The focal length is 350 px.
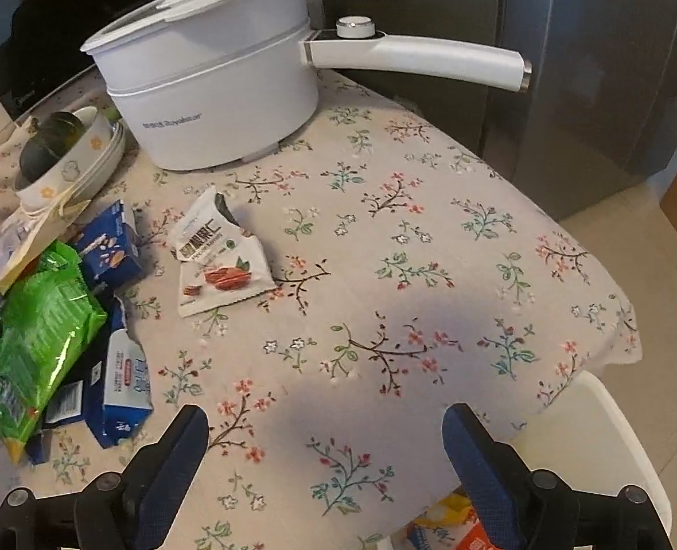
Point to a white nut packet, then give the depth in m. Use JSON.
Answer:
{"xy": [221, 262], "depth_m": 0.245}

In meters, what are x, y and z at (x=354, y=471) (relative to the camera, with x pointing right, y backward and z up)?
(0.010, -0.176, -0.109)

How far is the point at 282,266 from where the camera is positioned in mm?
262

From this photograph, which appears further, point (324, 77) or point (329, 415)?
point (324, 77)

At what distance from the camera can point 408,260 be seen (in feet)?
0.835

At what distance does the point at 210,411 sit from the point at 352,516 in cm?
11.1

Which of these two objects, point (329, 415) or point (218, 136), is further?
point (218, 136)

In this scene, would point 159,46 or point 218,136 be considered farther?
point 218,136

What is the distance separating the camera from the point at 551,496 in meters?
0.059

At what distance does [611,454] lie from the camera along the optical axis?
0.714 feet

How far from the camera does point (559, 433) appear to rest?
279 mm

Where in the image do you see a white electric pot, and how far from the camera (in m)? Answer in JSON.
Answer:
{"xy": [210, 101], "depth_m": 0.268}

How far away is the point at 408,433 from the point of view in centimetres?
18.6

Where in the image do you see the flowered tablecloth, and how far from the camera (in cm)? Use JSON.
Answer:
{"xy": [382, 268], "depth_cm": 25.2}

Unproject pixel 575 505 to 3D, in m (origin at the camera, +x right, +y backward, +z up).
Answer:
(0.055, -0.054, -0.050)

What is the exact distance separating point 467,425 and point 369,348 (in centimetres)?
12.8

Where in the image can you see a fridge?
(583, 55)

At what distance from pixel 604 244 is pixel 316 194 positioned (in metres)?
0.676

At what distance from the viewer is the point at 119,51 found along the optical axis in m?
0.208

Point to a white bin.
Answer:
(629,440)

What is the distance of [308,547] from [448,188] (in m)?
0.289

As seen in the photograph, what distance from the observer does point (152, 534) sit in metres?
0.057
